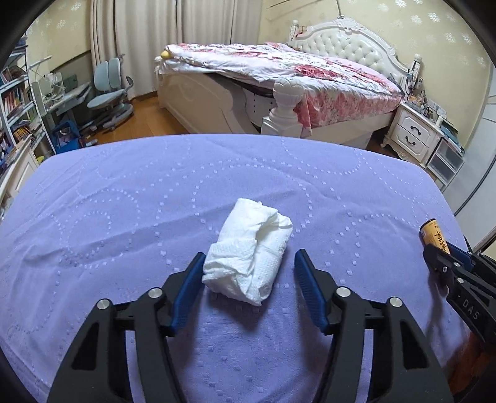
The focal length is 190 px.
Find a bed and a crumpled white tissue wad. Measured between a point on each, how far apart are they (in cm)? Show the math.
Bed: pixel (290, 82), depth ~ 44.8 cm
Crumpled white tissue wad: pixel (249, 253), depth ~ 9.4 cm
Gap in the image plane ~ 39.8 cm
Depth gap = 44.8 - 9.4 = 35.4 cm
Straight-line distance = sqrt(gap in the image plane**2 + depth gap**2) = sqrt(39.8**2 + 35.4**2) = 53.3 cm
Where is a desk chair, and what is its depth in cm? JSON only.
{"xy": [108, 90], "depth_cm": 140.5}
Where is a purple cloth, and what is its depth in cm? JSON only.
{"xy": [124, 217], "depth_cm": 14.0}
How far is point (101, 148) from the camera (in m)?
0.215
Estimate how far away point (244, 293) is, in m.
0.084
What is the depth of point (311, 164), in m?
0.194
